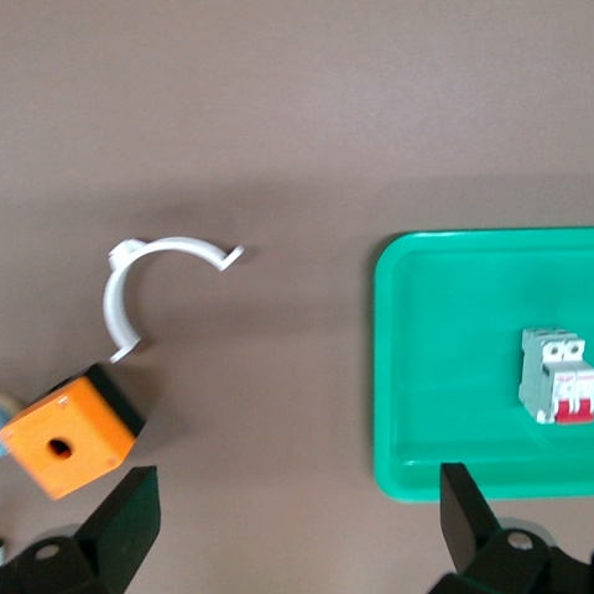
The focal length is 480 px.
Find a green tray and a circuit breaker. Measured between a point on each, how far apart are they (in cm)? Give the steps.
Green tray: pixel (427, 370), depth ≈ 45.2 cm
Circuit breaker: pixel (557, 375), depth ≈ 38.6 cm
Gap across the image ≈ 9.2 cm
Depth gap = 45.2 - 38.6 = 6.6 cm
Straight-line distance = √(gap across the image² + depth gap²) = √(9.2² + 6.6²) = 11.3 cm
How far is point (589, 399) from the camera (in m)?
0.390
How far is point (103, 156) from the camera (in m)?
0.387
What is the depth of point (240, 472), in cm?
48.3
